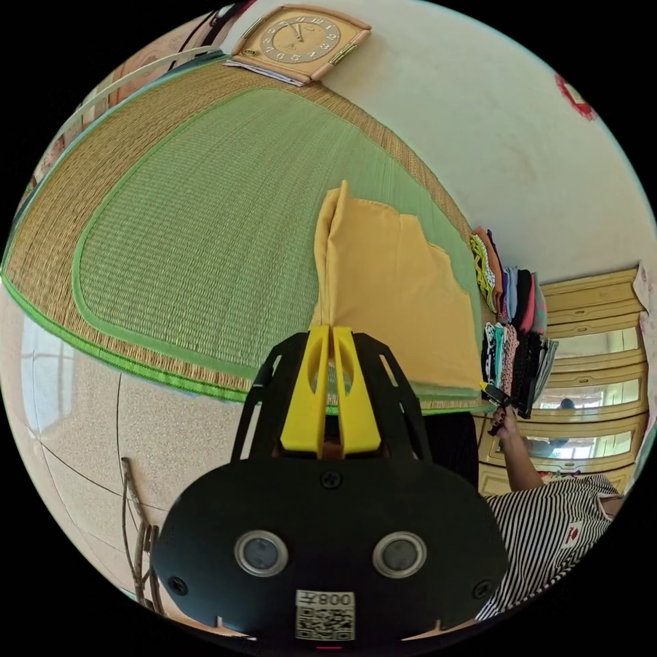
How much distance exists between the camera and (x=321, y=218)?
0.309 metres

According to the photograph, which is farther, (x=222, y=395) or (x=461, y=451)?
(x=461, y=451)

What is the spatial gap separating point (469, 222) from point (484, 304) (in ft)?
1.766

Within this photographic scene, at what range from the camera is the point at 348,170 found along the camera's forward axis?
0.383m

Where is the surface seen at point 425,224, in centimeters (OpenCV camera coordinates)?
(32.1, -37.6, 55.5)

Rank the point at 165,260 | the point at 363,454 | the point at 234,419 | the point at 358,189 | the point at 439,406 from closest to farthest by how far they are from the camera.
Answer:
the point at 363,454
the point at 165,260
the point at 358,189
the point at 439,406
the point at 234,419

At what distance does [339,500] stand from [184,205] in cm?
35.4

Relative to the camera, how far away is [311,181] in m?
0.321

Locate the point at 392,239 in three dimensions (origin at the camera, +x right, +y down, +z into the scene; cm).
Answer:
(13.8, -21.4, 39.6)

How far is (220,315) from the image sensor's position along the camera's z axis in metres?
0.222

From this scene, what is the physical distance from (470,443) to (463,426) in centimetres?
7.6

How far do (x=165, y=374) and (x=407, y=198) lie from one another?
0.747 metres

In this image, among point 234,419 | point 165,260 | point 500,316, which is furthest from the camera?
point 500,316

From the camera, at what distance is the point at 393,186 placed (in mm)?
478

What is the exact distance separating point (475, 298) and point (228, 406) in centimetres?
125.4

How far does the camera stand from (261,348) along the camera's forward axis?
24.9 cm

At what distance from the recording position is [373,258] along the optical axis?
35.8 cm

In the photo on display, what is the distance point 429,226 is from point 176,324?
2.473 ft

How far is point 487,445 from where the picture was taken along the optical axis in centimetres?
121.3

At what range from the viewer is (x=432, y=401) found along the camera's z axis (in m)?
0.468

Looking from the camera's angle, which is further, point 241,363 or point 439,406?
point 439,406

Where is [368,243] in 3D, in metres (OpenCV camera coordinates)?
(0.073, -0.178, 0.356)
